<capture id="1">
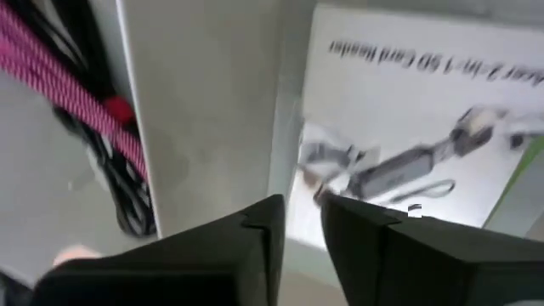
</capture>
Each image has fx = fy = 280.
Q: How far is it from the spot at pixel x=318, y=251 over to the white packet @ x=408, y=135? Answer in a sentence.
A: Measured in 3D, the distance from the spot at pixel x=318, y=251 to the white packet @ x=408, y=135 is 93 millimetres.
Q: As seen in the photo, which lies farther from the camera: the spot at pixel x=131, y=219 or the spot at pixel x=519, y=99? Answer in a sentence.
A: Comparing the spot at pixel x=131, y=219 with the spot at pixel x=519, y=99, the object at greater depth is the spot at pixel x=131, y=219.
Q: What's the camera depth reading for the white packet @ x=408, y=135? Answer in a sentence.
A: The camera is separated from the white packet @ x=408, y=135 by 122 millimetres.
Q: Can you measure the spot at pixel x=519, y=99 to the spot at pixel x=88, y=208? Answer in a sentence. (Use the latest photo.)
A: Measured in 3D, the distance from the spot at pixel x=519, y=99 to the spot at pixel x=88, y=208 is 270 millimetres.
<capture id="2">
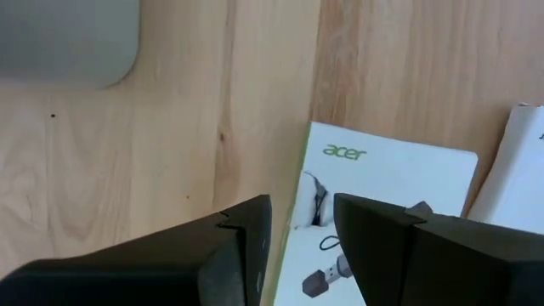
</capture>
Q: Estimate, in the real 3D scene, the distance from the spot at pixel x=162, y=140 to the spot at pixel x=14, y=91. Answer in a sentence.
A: As the crow flies, the spot at pixel x=162, y=140 to the spot at pixel x=14, y=91 is 82 millimetres.
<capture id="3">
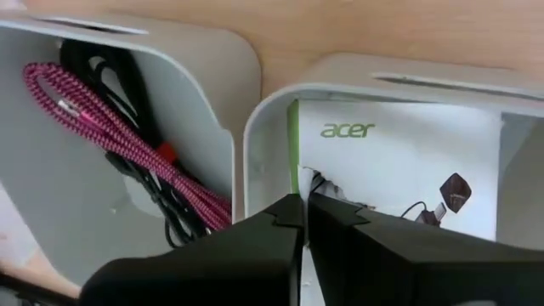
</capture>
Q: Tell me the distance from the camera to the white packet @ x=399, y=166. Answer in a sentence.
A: The white packet @ x=399, y=166 has a depth from the camera of 113 millimetres.
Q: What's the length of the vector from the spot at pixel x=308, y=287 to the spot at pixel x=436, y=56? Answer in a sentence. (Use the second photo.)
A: In the real scene, the spot at pixel x=308, y=287 and the spot at pixel x=436, y=56 are separated by 143 millimetres, point to point.
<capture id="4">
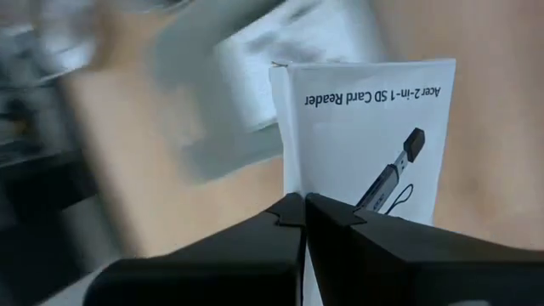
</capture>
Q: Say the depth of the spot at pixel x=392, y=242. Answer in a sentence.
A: The estimated depth of the spot at pixel x=392, y=242 from the camera is 49 millimetres.
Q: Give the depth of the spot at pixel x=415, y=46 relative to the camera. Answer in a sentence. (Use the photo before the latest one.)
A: As far as I can tell, the spot at pixel x=415, y=46 is 140 millimetres from the camera.
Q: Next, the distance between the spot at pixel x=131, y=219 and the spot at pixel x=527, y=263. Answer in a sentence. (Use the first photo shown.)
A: The straight-line distance between the spot at pixel x=131, y=219 and the spot at pixel x=527, y=263 is 202 millimetres.
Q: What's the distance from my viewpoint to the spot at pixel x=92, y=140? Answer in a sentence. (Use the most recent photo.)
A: The spot at pixel x=92, y=140 appears at a camera distance of 408 millimetres.
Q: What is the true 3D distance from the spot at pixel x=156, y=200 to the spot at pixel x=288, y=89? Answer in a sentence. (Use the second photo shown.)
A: The vector from the spot at pixel x=156, y=200 to the spot at pixel x=288, y=89 has a length of 96 millimetres.
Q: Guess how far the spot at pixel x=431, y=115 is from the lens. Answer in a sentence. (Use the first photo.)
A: The distance from the camera to the spot at pixel x=431, y=115 is 115 millimetres.
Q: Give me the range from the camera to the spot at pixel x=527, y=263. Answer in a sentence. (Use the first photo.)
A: The spot at pixel x=527, y=263 lies at roughly 39 millimetres from the camera.
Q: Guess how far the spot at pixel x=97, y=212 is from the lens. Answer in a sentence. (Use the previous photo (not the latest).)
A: The distance from the camera to the spot at pixel x=97, y=212 is 231 millimetres.
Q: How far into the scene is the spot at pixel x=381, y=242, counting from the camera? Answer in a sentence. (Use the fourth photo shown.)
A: The camera sees the spot at pixel x=381, y=242 at a depth of 49 millimetres.
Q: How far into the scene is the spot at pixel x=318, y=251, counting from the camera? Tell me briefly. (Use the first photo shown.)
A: The depth of the spot at pixel x=318, y=251 is 175 millimetres.
